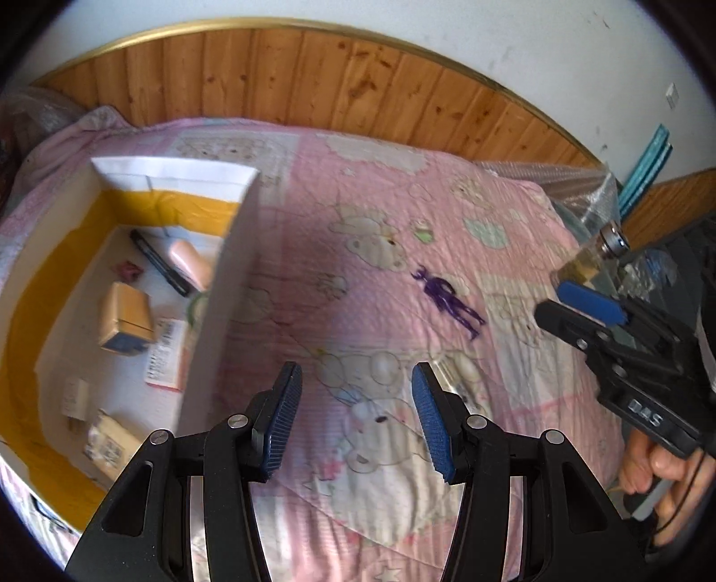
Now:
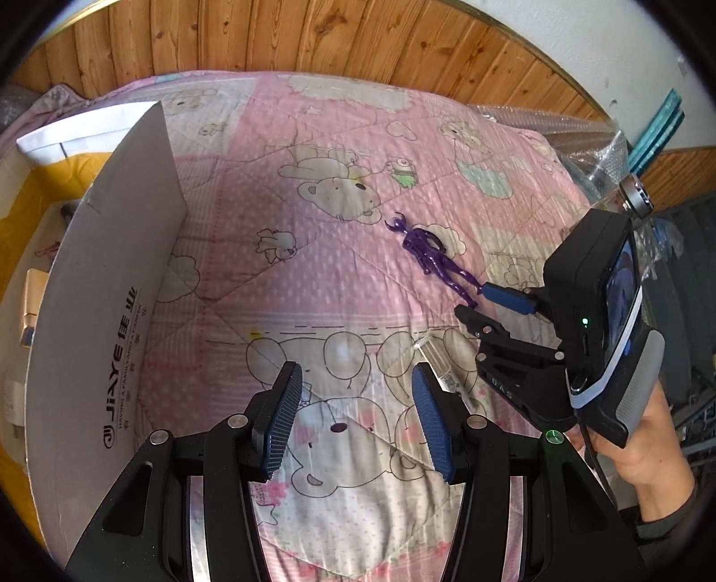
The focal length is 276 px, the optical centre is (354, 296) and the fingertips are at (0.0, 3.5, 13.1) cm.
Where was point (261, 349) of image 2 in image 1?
[325, 362]
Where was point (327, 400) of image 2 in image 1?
[372, 399]
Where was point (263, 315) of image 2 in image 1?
[326, 337]
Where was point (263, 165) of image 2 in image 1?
[316, 220]
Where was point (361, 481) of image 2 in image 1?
[396, 460]
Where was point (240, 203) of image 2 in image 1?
[301, 251]
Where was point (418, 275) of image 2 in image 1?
[435, 312]
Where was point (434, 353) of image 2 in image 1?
[448, 369]
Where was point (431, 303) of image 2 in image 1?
[444, 333]
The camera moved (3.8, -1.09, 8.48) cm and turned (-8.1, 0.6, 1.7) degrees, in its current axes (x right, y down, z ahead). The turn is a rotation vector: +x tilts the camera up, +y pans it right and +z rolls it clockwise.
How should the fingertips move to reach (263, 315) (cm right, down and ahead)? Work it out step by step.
In image 1: (326, 337)
Lens distortion: small
With the camera's turn undone = (326, 337) rotated by (8.1, -0.6, -1.7) degrees = (324, 299)
Parallax in x = 324 - 263 = 61 px
Pixels from centre = 324 - 354 = -30 px
Depth = (focal length * move right - pixels from centre * move ahead) / parallax = (276 * 3.8 - (-30) * 8.48) / 61 = (1048.8 - (-254.4)) / 61 = 1303.2 / 61 = 21.4 cm
Right of the camera ~ -7.3 cm
Down from the camera ~ 1.5 cm
Offset = (right, down, depth) - fingertips = (-7.3, 1.5, 21.4) - (0.0, 3.5, 13.1) = (-7.3, -2.0, 8.3) cm
Is that point where the fingertips would close? no
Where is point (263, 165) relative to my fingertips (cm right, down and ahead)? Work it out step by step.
In image 1: (316, 220)
Lens distortion: too large to triangulate
Depth by eye ~ 26.0 cm
Right of the camera ~ -9.7 cm
Down from the camera ~ -14.0 cm
Offset = (right, down, depth) - fingertips = (-9.7, -14.0, 26.0) - (0.0, 3.5, 13.1) = (-9.7, -17.5, 12.9) cm
Is that point where the fingertips would close? no
